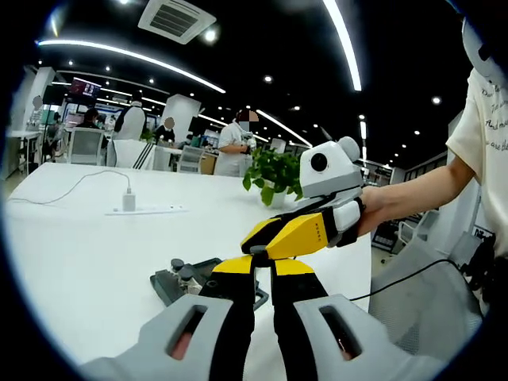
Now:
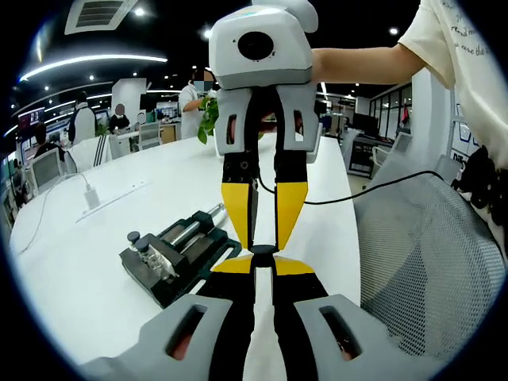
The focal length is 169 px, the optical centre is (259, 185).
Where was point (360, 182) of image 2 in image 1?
[381, 255]
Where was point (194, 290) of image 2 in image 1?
hidden
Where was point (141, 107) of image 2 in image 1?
[190, 129]
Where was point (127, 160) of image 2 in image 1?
[169, 177]
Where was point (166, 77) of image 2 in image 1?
[219, 108]
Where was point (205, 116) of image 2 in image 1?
[254, 165]
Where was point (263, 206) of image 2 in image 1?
hidden
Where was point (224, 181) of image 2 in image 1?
moved
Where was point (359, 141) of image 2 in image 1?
hidden
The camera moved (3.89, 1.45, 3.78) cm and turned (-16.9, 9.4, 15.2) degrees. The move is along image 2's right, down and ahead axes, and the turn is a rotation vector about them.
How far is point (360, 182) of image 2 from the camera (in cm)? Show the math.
Same point in image 1: (381, 255)
Lens distortion: too large to triangulate
Depth by eye: about 235.6 cm
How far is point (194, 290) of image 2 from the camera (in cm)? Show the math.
Same point in image 1: hidden, so can't triangulate
Depth by eye: about 16.5 cm
